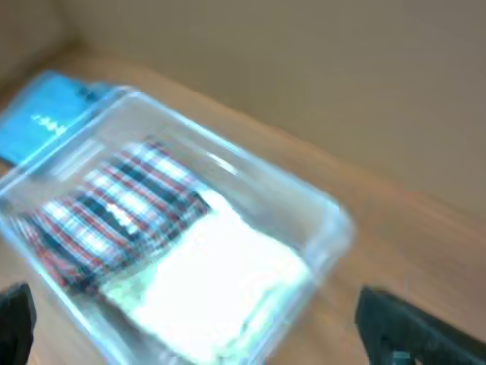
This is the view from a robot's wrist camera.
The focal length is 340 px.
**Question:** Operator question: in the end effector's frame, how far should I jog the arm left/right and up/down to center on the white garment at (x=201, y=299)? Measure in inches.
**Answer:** 0.2 left and 9.6 down

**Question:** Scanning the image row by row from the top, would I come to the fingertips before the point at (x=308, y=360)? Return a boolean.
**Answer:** true

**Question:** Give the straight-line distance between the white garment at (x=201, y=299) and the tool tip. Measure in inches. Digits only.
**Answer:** 13.7

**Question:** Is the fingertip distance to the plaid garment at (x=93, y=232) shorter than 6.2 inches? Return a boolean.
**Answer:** false

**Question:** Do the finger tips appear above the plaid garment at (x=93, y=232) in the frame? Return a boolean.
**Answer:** false

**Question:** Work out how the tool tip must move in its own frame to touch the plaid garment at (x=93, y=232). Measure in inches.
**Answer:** 5.7 left, 6.7 down and 11.4 forward

